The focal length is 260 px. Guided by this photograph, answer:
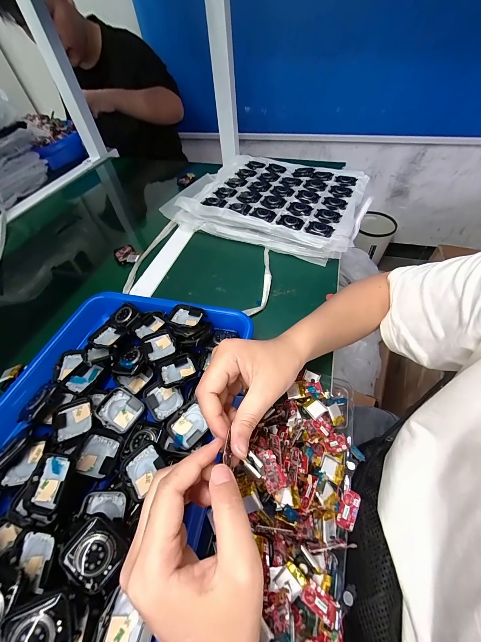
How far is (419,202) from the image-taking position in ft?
3.265

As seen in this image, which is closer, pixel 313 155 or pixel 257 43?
pixel 257 43

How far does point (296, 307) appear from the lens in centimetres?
39.7

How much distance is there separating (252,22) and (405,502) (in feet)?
3.476

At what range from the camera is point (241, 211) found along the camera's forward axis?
18.84 inches

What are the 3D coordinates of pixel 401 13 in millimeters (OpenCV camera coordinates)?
(293, -556, 426)

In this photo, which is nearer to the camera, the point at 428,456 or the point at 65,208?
the point at 428,456

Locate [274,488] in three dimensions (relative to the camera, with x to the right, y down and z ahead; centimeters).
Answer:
(2.8, 13.5, 21.6)

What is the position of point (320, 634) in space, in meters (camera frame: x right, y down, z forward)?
(0.059, 0.225, 0.196)

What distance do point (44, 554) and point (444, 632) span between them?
0.312 meters

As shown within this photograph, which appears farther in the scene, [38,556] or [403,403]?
[403,403]

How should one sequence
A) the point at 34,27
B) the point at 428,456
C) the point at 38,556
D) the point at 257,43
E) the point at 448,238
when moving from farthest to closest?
the point at 448,238, the point at 257,43, the point at 34,27, the point at 428,456, the point at 38,556

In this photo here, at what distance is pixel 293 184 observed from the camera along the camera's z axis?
20.50 inches

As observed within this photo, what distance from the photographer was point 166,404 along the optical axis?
299 mm

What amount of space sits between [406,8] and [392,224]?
69.6cm

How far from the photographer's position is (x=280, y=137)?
3.034 feet

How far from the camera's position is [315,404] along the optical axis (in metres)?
0.282

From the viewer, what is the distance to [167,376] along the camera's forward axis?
302 millimetres

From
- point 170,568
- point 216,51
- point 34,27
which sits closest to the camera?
point 170,568

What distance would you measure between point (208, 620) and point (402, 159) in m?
1.192

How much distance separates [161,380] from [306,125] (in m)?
1.081

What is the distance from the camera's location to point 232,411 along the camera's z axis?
9.63 inches

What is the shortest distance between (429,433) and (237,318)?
0.243 metres
